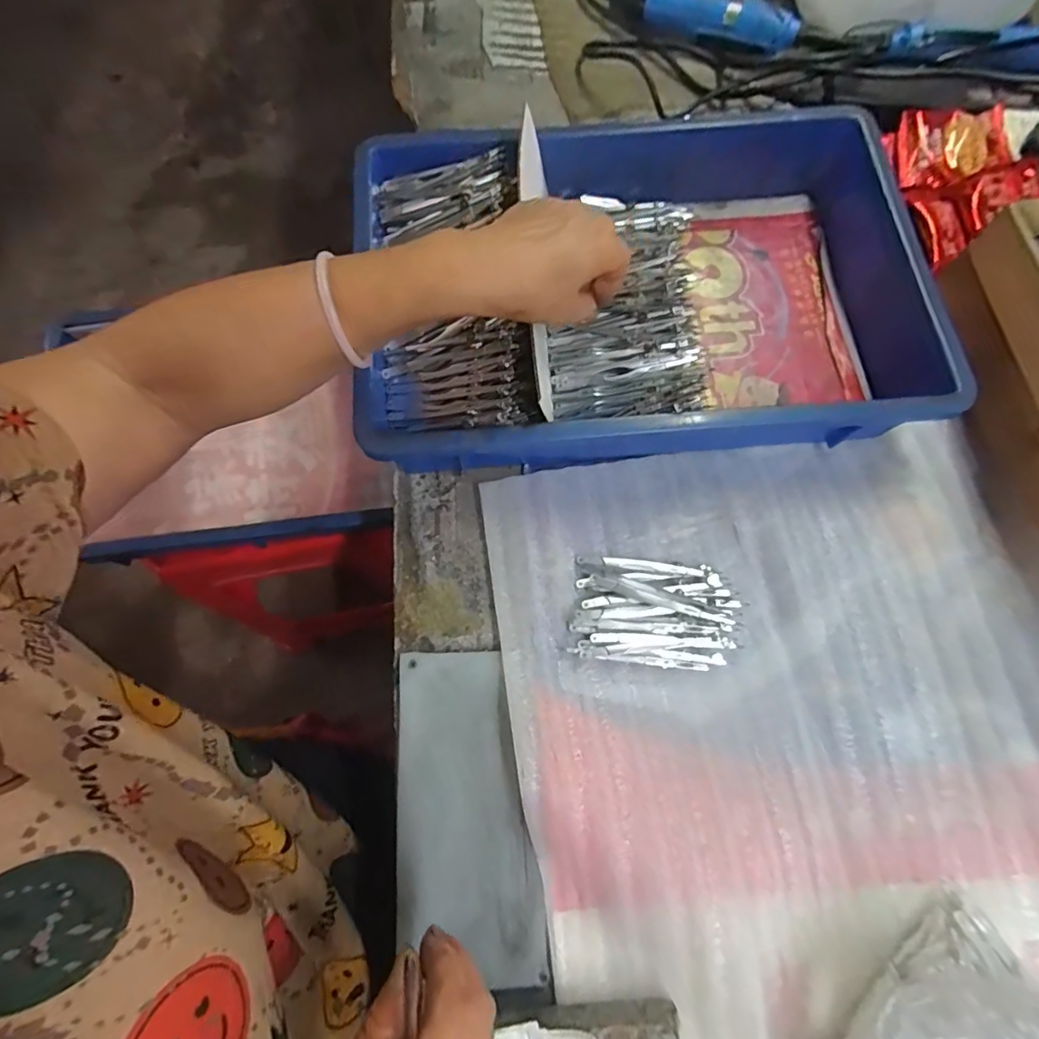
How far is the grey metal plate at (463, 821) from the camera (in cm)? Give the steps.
Endpoints: (482, 651), (493, 990)
Actual size ≈ 22.1 cm
Size in pixels = sqrt((493 - 482)^2 + (990 - 651)^2) = 339 px
Focal length ≈ 520 px
Distance from the camera = focal length * actual size / size in pixels = 520 * 22.1 / 339 = 33.9 cm
